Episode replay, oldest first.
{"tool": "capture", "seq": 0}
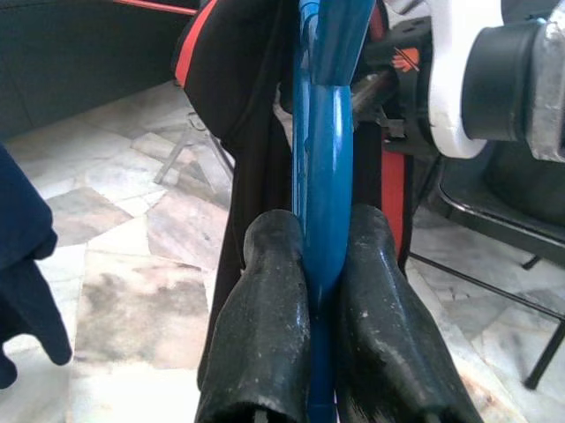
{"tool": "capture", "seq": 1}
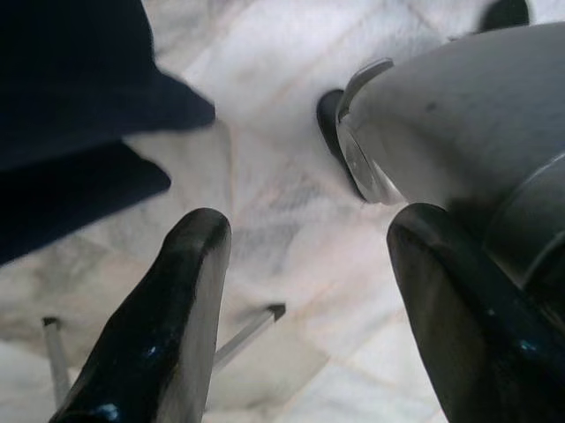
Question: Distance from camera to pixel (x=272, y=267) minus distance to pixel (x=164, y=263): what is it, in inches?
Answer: 22.7 inches

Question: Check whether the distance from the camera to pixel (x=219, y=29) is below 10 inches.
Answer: no

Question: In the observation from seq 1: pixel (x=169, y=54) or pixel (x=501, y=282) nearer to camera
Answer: pixel (x=501, y=282)

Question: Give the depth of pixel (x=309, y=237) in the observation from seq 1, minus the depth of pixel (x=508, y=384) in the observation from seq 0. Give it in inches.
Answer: -8.8 inches

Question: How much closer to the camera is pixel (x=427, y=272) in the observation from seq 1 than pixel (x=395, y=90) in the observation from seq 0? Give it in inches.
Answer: 3.0 inches

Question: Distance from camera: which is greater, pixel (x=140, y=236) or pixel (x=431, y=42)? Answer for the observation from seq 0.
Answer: pixel (x=140, y=236)

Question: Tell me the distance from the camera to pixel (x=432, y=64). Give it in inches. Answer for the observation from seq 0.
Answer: 5.5 inches

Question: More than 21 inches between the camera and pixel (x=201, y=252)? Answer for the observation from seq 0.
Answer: yes

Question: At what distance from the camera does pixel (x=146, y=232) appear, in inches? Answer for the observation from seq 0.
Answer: 42.1 inches

